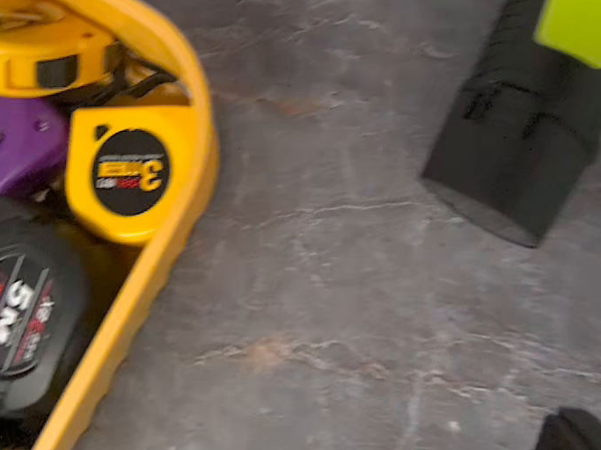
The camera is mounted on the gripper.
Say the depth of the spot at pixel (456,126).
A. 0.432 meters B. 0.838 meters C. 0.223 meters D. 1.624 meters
C
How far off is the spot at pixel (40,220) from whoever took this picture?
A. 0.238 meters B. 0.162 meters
A
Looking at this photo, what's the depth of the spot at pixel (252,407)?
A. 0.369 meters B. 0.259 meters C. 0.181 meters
B
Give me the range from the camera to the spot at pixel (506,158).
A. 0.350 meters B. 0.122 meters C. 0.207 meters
C
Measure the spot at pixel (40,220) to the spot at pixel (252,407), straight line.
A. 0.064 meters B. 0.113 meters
B
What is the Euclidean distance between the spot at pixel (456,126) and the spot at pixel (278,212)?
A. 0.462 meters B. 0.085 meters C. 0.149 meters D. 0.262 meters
B
